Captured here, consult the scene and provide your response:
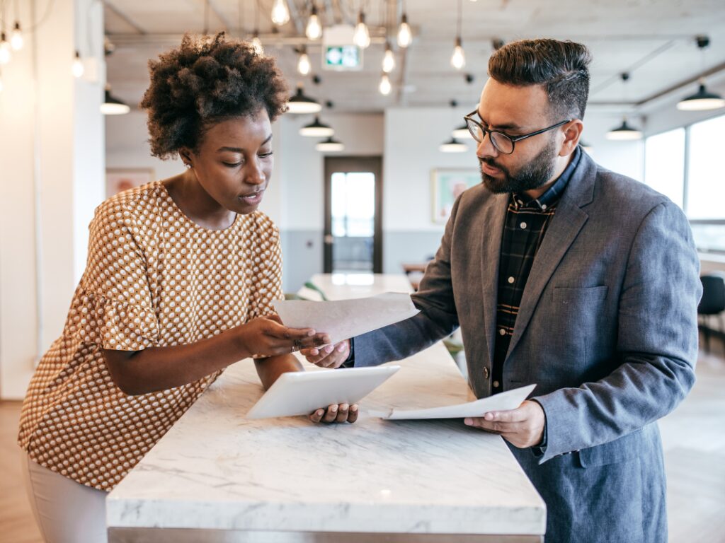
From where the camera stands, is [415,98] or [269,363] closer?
[269,363]

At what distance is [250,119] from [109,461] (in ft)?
2.58

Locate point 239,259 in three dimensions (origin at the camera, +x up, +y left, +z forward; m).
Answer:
(0.03, 0.30, 1.47)

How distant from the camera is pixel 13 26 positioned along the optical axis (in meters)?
4.59

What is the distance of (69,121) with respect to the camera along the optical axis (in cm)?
463

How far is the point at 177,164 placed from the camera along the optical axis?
10688 mm

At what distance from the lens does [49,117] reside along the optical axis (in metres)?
4.64

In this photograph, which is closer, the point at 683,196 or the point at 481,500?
the point at 481,500

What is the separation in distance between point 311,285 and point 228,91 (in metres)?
2.75

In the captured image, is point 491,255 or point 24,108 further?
point 24,108

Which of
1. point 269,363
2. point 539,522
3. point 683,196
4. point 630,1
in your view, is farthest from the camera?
point 683,196

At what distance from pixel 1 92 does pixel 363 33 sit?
9.60 ft

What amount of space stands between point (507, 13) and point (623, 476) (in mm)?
5509

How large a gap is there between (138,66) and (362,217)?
4886 millimetres

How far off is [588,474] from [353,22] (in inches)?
229

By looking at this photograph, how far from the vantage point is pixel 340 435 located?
1113 mm

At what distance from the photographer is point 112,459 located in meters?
1.28

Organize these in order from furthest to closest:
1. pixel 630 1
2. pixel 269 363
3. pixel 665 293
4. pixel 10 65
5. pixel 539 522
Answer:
pixel 630 1, pixel 10 65, pixel 269 363, pixel 665 293, pixel 539 522

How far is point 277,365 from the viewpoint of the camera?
1.42 m

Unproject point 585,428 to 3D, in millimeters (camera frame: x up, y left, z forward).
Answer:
(-288, -409, 1124)

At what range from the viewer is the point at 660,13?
19.1 ft

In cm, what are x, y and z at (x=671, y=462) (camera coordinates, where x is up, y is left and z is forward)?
(-117, -189, 373)

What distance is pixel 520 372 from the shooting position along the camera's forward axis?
1.34 meters
